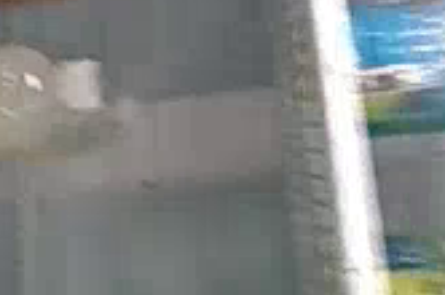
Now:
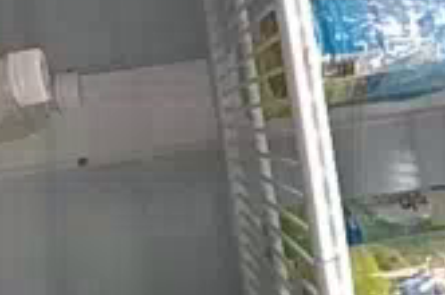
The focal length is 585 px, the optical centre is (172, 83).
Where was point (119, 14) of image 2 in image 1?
[188, 41]
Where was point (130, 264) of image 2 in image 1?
[190, 289]
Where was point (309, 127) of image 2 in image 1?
[338, 140]
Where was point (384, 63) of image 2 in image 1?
[427, 78]
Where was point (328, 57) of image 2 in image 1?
[365, 71]
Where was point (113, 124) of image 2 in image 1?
[179, 148]
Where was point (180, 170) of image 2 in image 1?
[244, 197]
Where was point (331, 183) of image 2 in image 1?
[360, 191]
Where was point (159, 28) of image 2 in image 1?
[226, 55]
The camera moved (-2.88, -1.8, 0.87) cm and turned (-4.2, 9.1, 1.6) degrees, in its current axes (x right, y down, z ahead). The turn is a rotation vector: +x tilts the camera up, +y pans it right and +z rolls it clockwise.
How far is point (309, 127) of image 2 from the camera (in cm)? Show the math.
Same point in image 1: (338, 140)
Lens distortion: small
With the camera's turn undone = (338, 140) rotated by (4.2, -9.1, -1.6) degrees = (242, 93)
Disparity in x = 242 - 309 = -67 px
Pixels from centre = 242 - 172 = 70 px
Depth = (focal length · move right - pixels from centre · move ahead) / disparity = (585 · (-2.88) - 70 · 0.87) / (-67) = (-1684.8 - 60.9) / (-67) = -1745.7 / (-67) = 26.1 cm
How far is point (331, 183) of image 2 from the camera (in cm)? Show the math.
Same point in image 1: (360, 191)
Lens distortion: small
With the camera's turn undone = (360, 191) rotated by (4.2, -9.1, -1.6) degrees = (262, 140)
Disparity in x = 262 - 331 = -69 px
Pixels from centre = 262 - 172 = 90 px
Depth = (focal length · move right - pixels from centre · move ahead) / disparity = (585 · (-2.88) - 90 · 0.87) / (-69) = (-1684.8 - 78.3) / (-69) = -1763.1 / (-69) = 25.6 cm
